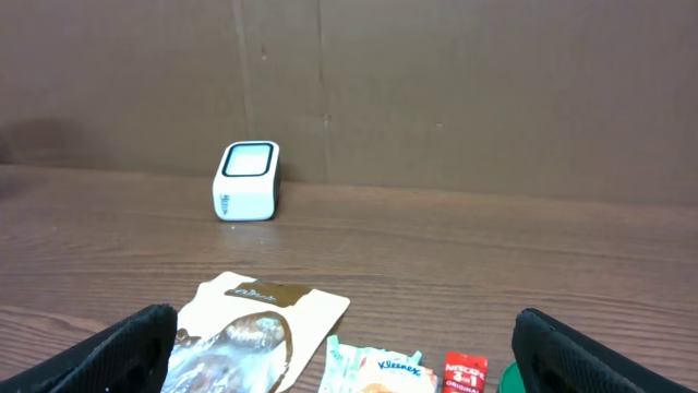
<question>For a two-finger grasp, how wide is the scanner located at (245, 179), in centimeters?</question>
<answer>About 9.5 cm.</answer>
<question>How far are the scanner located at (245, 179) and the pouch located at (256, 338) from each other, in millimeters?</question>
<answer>About 255 mm apart.</answer>
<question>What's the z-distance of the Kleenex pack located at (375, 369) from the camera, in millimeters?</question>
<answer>Roughly 267 mm from the viewpoint.</answer>
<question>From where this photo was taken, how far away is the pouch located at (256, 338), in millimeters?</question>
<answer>Looks like 324 mm.</answer>
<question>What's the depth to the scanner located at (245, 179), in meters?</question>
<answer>It's about 0.517 m away.</answer>
